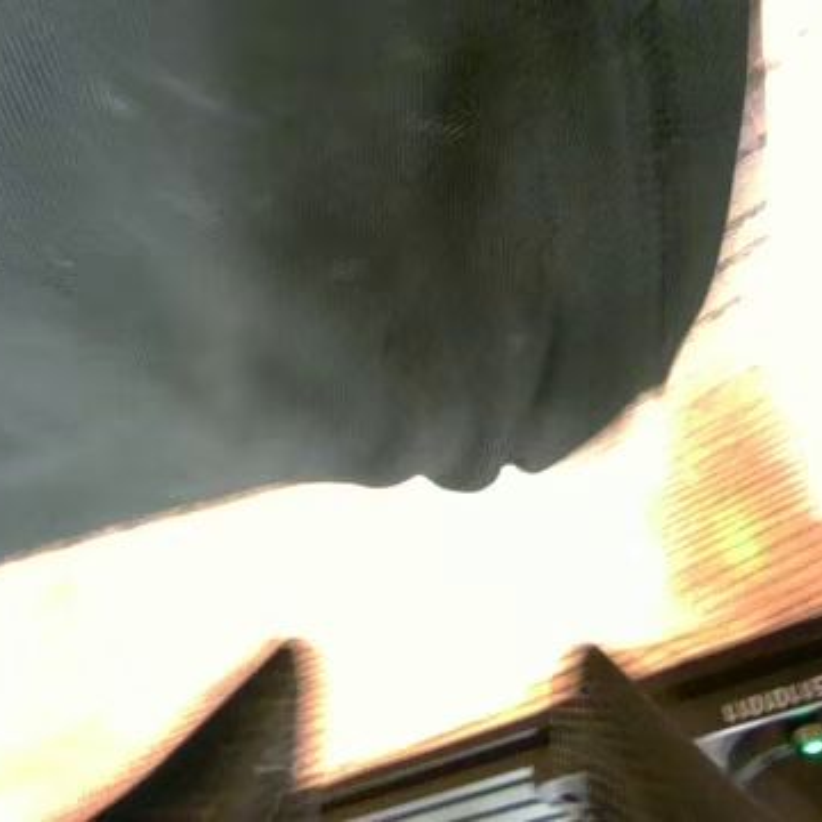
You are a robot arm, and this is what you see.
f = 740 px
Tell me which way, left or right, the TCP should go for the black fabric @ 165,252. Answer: Left for the black fabric @ 165,252.
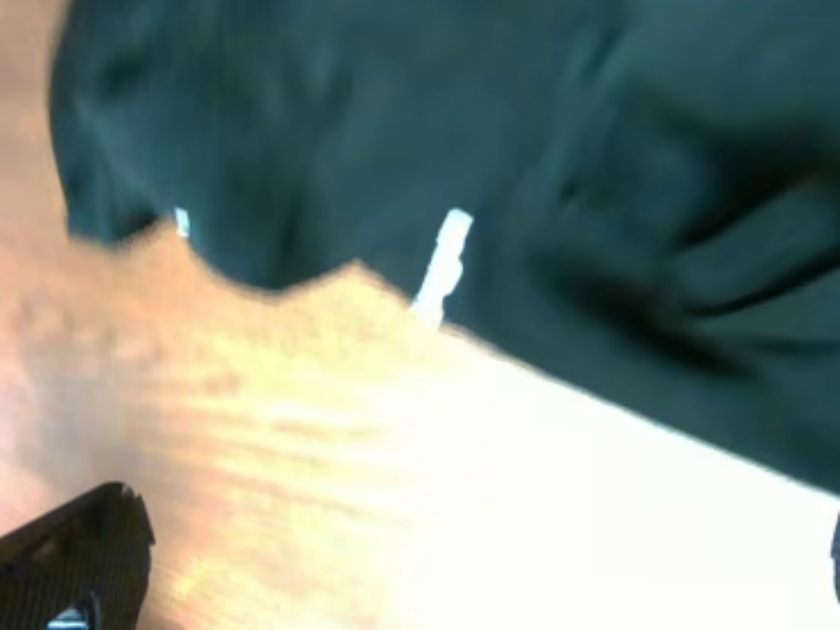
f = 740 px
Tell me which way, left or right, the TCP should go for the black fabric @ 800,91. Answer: Right for the black fabric @ 800,91.
